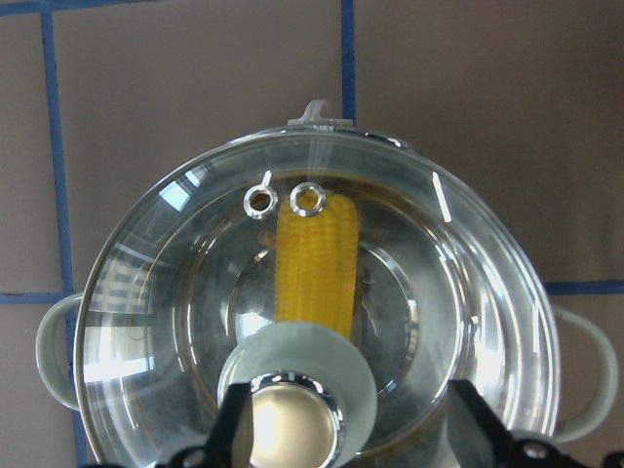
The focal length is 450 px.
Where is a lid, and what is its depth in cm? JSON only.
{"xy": [449, 302], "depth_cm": 27.4}
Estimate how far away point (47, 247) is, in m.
0.401
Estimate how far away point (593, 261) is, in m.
0.358
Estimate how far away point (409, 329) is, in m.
0.301
